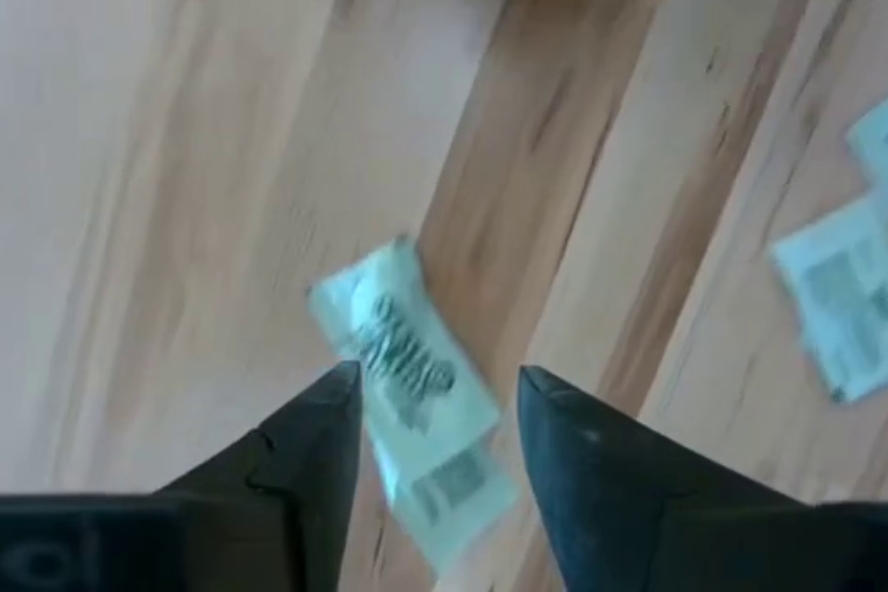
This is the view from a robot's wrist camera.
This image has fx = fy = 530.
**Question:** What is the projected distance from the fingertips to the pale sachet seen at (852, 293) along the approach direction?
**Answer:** around 2.6 inches

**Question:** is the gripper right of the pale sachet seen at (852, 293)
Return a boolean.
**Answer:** false

